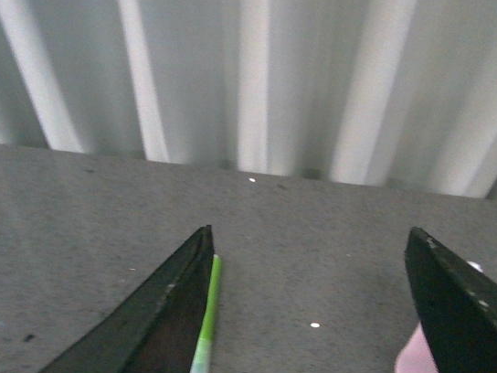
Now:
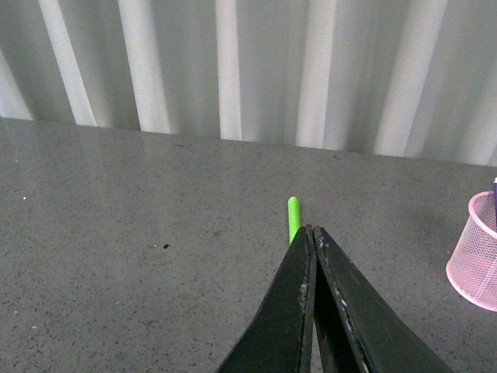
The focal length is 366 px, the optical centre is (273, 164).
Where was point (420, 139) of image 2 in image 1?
[384, 164]
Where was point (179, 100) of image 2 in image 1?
[91, 113]
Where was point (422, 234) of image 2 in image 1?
[372, 307]
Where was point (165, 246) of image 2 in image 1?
[28, 337]
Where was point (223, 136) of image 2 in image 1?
[149, 157]
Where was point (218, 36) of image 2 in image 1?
[125, 38]
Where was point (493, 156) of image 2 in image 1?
[471, 185]
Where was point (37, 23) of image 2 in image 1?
out of view
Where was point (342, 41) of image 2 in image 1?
[281, 49]
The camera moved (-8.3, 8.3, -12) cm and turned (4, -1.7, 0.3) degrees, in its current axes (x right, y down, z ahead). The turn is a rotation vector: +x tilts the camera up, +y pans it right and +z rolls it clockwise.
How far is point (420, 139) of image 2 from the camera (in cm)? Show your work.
Match in image 1: (384, 164)
Lens distortion: small
Without the rotation = (384, 164) rotated by (-4, 1.7, -0.3) degrees = (396, 189)
Shift in y = 189 - 139 = 50 px
Pixels from centre = 189 - 164 = 25 px
Depth = (focal length * move down - pixels from centre * move ahead) / shift = (366 * 8.3 - 25 * (-12)) / 50 = (3037.8 - (-300)) / 50 = 3337.8 / 50 = 66.8 cm
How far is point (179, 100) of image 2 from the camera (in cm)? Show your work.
Match in image 1: (91, 113)
Lens distortion: small
Without the rotation = (91, 113) rotated by (-4, 1.7, -0.3) degrees = (105, 140)
Shift in x = 105 - 179 = -74 px
Pixels from centre = 105 - 273 = -168 px
Depth = (focal length * move right - pixels from centre * move ahead) / shift = (366 * (-8.3) - (-168) * (-12)) / (-74) = (-3037.8 - 2016) / (-74) = -5053.8 / (-74) = 68.3 cm
